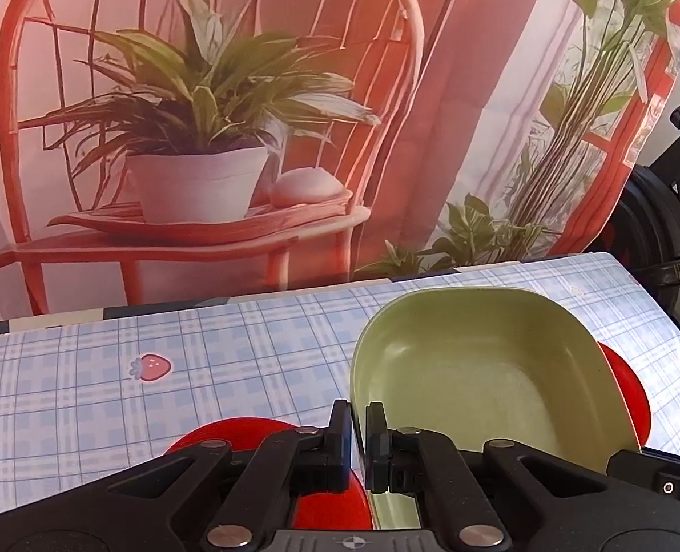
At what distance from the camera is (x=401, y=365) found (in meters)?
0.19

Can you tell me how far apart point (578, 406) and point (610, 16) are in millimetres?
514

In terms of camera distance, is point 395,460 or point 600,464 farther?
point 600,464

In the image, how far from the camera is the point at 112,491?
0.217 ft

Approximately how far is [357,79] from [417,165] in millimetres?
157

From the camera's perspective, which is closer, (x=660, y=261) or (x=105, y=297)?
(x=105, y=297)

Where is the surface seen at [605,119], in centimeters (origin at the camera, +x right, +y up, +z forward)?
(40.1, 24.9, 53.1)

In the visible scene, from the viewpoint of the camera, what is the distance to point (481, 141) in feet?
1.68

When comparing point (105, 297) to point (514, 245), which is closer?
point (105, 297)

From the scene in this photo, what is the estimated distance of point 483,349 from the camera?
203 millimetres

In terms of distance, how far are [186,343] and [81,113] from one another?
22.3cm

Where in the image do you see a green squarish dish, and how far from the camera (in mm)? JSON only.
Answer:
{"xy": [483, 374], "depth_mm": 196}

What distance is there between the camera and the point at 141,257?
0.44 m

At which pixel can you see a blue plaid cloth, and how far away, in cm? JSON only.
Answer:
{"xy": [49, 397], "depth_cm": 24.2}

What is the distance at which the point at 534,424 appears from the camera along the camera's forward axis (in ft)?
0.60

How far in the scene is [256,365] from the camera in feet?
1.00

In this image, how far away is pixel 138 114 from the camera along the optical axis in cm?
32.9

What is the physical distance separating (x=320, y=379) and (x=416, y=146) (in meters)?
0.31

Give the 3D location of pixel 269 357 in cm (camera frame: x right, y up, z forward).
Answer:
(-5.3, -6.0, 31.2)
